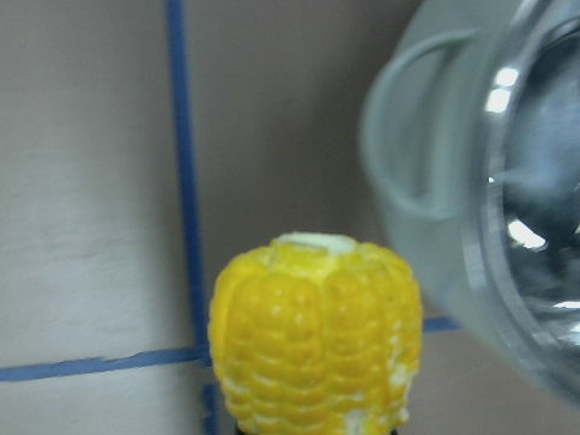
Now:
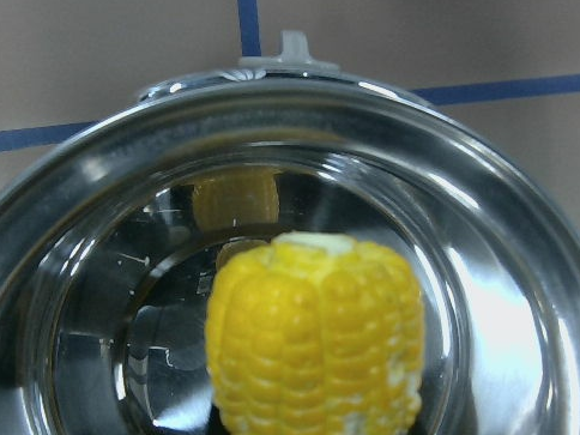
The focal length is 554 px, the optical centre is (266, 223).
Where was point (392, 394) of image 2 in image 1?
moved
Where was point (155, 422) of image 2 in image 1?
hidden
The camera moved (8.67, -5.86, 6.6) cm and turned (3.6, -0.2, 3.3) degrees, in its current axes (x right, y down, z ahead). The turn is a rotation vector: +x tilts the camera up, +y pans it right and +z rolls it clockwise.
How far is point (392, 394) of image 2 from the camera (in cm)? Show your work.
Match in image 1: it moved, so can't triangulate
Depth by eye: about 12.5 cm
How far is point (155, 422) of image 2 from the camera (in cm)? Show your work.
Match in image 1: hidden, so can't triangulate
Depth by eye: about 25.4 cm
